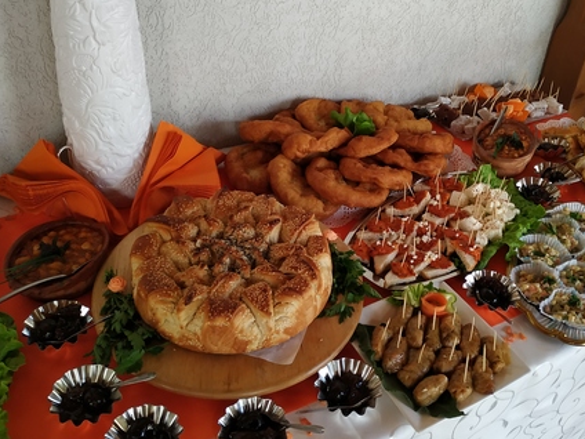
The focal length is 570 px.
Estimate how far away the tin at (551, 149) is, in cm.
131.9
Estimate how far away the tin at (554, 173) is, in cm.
122.7
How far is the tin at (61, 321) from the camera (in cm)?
73.1
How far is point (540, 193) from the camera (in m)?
1.16
